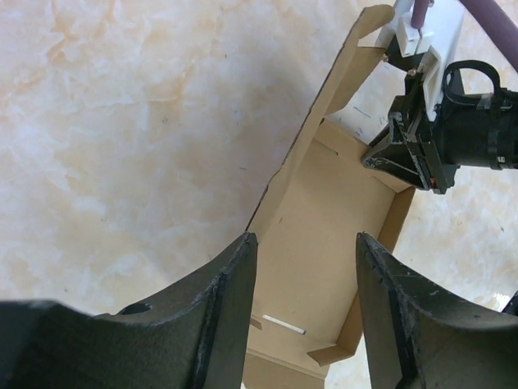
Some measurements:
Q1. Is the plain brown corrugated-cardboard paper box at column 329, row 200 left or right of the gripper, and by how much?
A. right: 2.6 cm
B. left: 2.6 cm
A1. A

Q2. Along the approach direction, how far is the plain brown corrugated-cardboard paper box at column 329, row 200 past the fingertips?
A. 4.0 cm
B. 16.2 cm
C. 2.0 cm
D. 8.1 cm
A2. B

